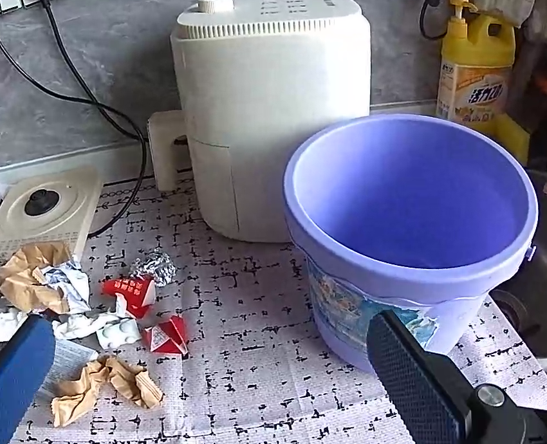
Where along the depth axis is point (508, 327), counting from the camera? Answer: It's roughly 35.9 cm from the lens.
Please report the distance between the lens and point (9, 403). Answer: 7.2 cm, roughly.
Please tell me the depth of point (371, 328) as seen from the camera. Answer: Point (371, 328) sits about 11.8 cm away.
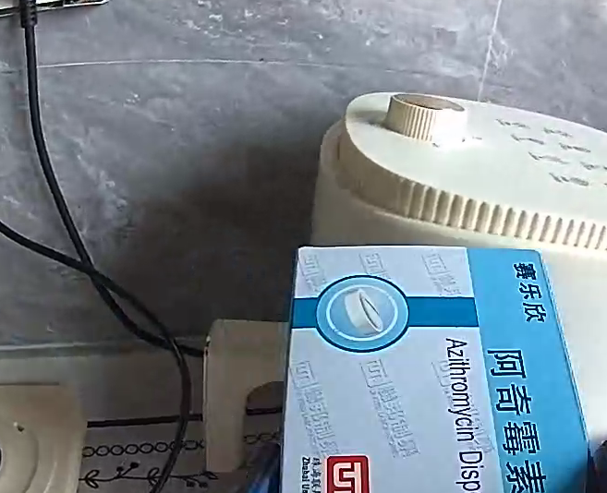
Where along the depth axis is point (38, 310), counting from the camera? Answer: It's roughly 40.6 cm from the lens.
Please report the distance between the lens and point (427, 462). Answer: 10.0 cm, roughly.
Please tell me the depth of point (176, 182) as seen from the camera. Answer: Point (176, 182) sits about 38.4 cm away.
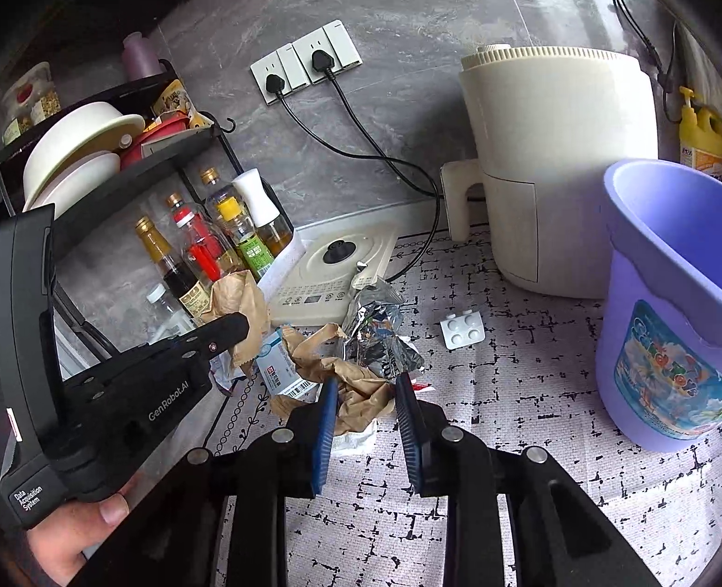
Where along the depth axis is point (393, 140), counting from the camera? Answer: It's roughly 40.7 cm from the lens.
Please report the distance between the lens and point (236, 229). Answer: 44.9 cm, roughly.
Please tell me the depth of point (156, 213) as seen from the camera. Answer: Point (156, 213) sits about 46.7 cm away.
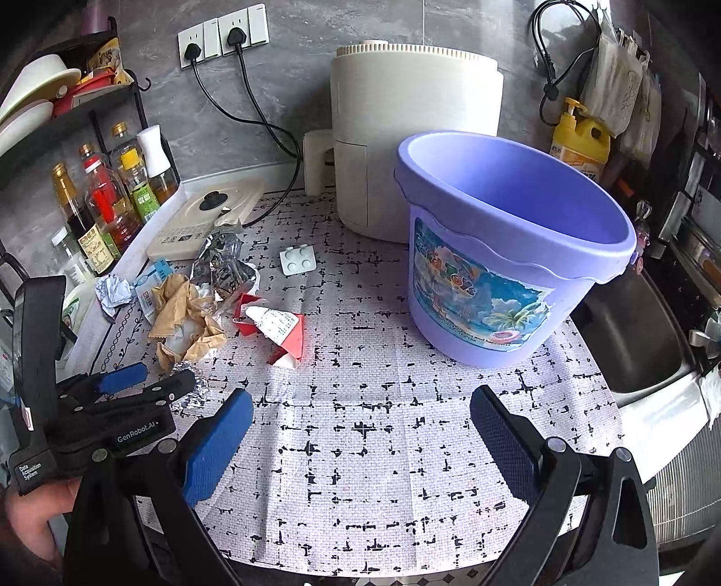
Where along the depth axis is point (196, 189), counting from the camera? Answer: It's roughly 48.4 cm from the lens.
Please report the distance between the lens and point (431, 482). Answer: 17.9 cm, roughly.
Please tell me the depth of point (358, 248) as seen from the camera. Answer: Point (358, 248) sits about 36.1 cm away.
